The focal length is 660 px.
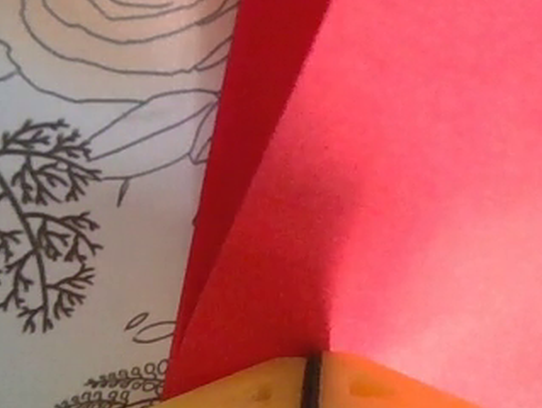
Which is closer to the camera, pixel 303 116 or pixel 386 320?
pixel 303 116

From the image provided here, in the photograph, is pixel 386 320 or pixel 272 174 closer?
pixel 272 174

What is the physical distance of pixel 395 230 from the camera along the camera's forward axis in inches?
3.35

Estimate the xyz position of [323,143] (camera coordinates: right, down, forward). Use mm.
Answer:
(6, -7, 74)

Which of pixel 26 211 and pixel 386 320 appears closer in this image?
pixel 26 211

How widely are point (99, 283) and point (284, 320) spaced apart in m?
0.03

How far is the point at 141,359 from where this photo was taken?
0.08 metres

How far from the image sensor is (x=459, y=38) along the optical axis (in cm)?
7.3

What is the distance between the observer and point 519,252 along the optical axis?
98 millimetres

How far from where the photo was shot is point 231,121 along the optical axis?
7.0cm

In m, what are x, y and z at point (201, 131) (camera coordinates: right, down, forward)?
(-0.007, -0.008, 0.070)

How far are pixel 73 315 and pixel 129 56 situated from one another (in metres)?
0.03

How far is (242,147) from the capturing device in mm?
71

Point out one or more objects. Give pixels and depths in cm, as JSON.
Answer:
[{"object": "red sheet", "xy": [474, 70], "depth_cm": 7.6}]

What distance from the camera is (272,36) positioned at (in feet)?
0.22

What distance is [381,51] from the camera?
70mm

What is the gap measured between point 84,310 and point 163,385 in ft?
0.05
